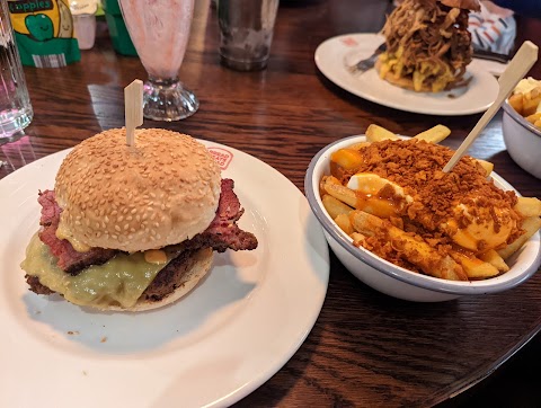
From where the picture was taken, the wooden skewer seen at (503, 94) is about 16.9 in away.
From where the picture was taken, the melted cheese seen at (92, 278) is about 17.7 in away.
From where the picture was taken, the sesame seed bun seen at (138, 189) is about 17.5 in away.
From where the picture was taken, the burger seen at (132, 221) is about 17.2 in away.
